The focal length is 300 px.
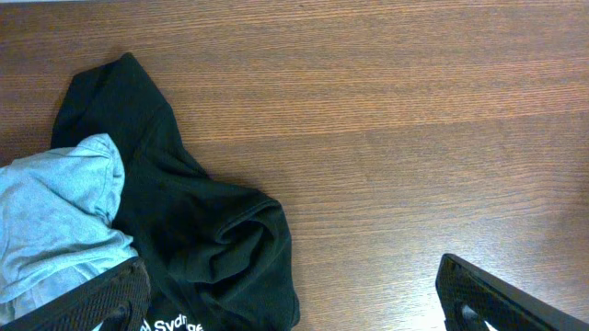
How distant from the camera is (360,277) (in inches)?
11.72

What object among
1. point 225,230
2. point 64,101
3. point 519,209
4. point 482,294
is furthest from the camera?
point 519,209

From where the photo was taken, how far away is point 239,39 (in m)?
0.300

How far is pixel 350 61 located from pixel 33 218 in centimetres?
31.3

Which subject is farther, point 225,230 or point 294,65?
point 294,65

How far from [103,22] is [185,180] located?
0.178 m

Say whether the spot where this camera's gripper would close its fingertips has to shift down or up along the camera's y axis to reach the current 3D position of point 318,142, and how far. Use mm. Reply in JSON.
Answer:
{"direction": "up", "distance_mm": 58}

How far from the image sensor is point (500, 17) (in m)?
0.323

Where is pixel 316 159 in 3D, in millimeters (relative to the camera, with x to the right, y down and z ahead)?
(21, -6, 300)

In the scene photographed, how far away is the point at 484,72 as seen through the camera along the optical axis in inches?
12.55

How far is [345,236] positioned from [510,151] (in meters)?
0.201

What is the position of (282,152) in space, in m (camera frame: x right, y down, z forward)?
(-0.013, -0.014, 0.298)

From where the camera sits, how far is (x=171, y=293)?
0.853 feet

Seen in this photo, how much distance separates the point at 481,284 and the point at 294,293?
0.750ft

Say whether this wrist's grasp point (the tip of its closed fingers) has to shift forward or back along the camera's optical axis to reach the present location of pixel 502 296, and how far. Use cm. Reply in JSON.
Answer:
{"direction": "back", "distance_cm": 2.8}

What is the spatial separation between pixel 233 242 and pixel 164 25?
0.223 meters

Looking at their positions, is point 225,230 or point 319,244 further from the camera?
point 319,244

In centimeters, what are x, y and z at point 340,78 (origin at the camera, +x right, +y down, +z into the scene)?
(4.7, -8.9, 30.6)

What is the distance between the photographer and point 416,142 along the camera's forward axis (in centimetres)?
30.9

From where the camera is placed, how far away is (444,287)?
92mm

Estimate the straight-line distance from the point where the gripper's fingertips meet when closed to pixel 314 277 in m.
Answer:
0.214

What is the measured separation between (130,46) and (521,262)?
0.457m

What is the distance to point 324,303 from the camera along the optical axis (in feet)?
0.963

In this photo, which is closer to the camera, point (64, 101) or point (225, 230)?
point (225, 230)

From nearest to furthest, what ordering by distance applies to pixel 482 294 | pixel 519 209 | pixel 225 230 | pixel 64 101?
pixel 482 294 → pixel 225 230 → pixel 64 101 → pixel 519 209

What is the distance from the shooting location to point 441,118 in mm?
312

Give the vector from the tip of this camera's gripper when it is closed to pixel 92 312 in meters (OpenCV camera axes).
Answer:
(-0.047, 0.001, -0.026)
